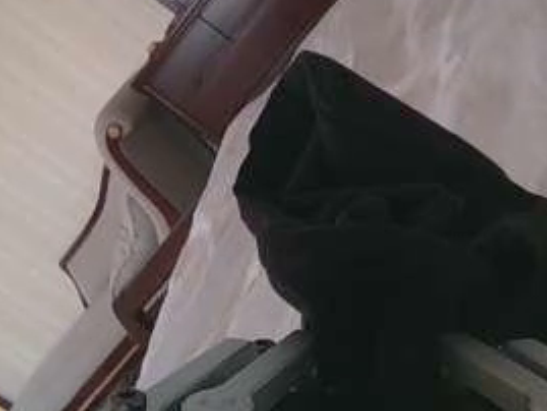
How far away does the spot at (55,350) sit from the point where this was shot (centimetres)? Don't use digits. four hundred five centimetres
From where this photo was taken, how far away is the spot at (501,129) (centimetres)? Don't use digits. fifty-five centimetres
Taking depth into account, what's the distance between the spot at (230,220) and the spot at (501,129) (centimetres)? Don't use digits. sixty-one centimetres
